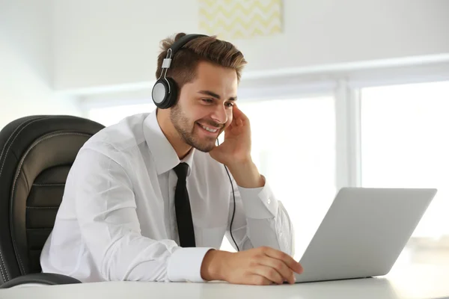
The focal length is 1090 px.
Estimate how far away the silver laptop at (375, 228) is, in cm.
221.5
